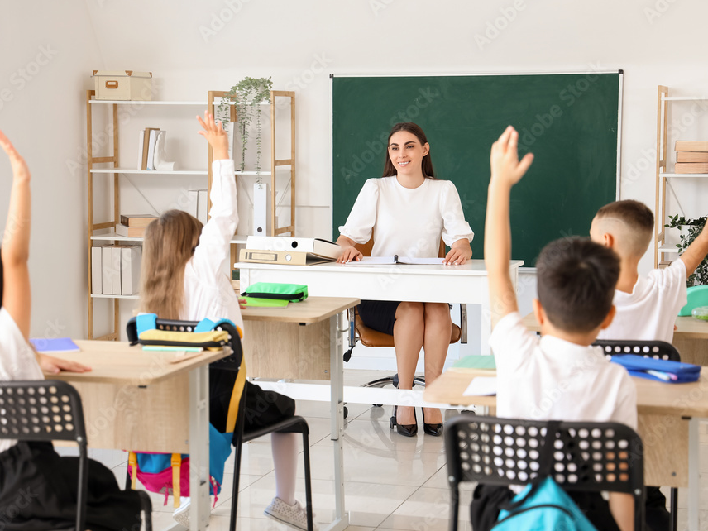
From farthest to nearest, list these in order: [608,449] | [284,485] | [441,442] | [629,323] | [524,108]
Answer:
[524,108] > [441,442] > [284,485] > [629,323] > [608,449]

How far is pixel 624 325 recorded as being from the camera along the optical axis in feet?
8.06

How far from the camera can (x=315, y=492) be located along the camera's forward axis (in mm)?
3394

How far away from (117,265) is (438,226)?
2289 mm

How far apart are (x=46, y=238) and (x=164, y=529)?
280 cm

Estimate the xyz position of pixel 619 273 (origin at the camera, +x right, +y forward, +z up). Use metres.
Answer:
(0.51, 1.65, -0.02)

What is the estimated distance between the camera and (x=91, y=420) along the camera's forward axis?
2.49 meters

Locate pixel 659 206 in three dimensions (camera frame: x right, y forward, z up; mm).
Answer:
(1794, 5096, 347)

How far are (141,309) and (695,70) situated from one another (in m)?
3.72

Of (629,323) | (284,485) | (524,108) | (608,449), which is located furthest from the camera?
(524,108)

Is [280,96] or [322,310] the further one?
[280,96]

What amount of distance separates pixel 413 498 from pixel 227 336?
1.41m

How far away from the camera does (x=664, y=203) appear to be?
5105 mm

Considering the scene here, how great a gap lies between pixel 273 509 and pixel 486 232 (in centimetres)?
158

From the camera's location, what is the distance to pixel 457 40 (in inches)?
206

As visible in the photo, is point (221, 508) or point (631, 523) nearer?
point (631, 523)

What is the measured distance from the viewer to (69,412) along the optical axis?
5.87ft

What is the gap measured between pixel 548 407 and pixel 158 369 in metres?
0.88

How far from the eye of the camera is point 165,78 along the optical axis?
5.75 meters

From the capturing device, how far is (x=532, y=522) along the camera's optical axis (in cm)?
154

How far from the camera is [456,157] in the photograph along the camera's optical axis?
536 centimetres

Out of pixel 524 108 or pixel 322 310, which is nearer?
pixel 322 310

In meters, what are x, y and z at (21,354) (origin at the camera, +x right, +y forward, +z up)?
(-0.72, 1.84, -0.19)
